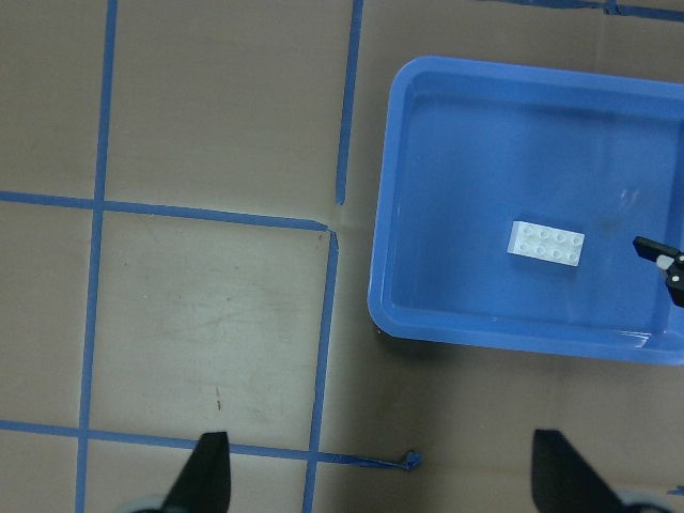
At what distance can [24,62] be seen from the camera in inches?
19.37

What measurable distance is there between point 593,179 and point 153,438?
20.65 inches

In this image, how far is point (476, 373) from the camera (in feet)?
1.67

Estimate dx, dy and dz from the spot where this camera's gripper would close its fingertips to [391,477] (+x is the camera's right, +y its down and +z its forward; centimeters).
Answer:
(3.5, 17.4, 35.8)

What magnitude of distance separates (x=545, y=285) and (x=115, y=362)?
0.45 meters

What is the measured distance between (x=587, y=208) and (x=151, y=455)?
1.695 ft

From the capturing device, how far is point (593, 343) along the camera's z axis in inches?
18.80

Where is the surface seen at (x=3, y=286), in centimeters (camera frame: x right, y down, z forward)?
(-35.4, 3.2, 50.8)

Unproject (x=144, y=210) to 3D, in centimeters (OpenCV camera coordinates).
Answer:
(-20.5, -4.6, 50.2)

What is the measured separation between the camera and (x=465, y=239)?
1.635 feet

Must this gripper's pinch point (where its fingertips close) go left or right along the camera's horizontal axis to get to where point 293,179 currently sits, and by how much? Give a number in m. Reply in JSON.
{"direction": "left", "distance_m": 0.065}

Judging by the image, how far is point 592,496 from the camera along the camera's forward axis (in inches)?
4.34

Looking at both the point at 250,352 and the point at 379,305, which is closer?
the point at 379,305

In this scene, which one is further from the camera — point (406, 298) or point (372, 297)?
point (406, 298)

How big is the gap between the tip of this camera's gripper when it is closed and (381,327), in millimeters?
314

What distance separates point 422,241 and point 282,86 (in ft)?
0.68

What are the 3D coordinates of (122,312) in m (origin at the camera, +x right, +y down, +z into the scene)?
(-0.231, 0.059, 0.509)

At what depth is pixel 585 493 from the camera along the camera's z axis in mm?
113

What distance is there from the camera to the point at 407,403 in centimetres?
51.3

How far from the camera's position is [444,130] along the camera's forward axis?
0.49 meters

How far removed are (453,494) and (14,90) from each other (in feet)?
2.01

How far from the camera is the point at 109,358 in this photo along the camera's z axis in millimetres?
513

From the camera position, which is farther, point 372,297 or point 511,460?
point 511,460

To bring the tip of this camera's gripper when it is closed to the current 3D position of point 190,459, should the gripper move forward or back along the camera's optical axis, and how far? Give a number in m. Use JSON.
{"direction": "back", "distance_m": 0.033}

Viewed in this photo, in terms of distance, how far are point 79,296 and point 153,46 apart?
0.26m
